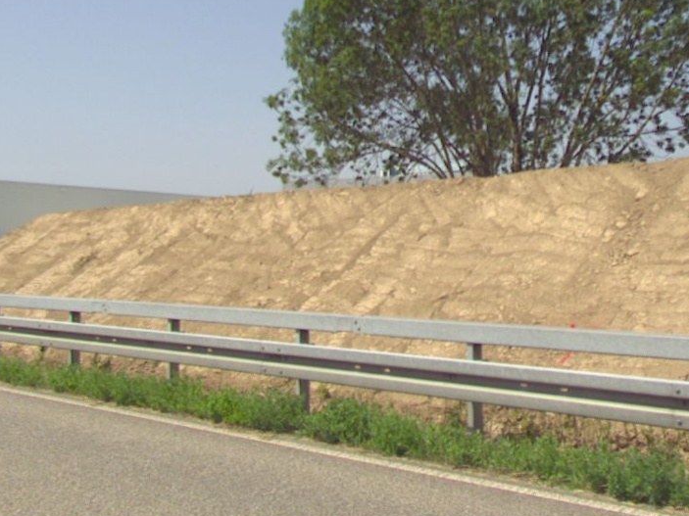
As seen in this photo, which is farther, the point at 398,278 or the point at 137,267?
the point at 137,267

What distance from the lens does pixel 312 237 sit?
14.6 metres

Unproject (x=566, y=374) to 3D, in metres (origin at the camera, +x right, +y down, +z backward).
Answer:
(2.09, 1.06, -9.05)

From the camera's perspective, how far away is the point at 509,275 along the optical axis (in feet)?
36.4

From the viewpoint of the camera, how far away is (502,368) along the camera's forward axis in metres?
9.55

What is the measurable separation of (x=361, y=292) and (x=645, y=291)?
12.5 ft

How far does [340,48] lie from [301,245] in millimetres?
11857

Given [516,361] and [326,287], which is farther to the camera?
[326,287]

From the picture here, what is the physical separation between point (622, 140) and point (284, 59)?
351 inches

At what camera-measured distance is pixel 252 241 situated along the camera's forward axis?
50.9ft

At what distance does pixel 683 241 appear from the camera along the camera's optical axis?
33.4ft

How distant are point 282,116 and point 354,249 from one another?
10.5 m

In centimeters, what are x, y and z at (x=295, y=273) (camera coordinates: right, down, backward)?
(-65, 20, -1367)

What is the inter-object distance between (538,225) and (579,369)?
10.4ft

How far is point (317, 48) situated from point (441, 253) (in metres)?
11.2

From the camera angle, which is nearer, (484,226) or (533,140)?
(484,226)

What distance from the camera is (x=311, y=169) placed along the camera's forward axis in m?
25.1

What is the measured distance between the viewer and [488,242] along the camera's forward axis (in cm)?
1202

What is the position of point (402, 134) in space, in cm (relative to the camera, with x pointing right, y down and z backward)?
(154, -310, -2514)

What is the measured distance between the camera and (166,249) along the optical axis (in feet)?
55.5

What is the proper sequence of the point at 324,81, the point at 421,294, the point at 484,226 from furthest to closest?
the point at 324,81, the point at 484,226, the point at 421,294

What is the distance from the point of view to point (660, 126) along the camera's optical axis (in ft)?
72.1

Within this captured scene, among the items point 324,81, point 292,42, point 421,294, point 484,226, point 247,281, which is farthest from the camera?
point 292,42
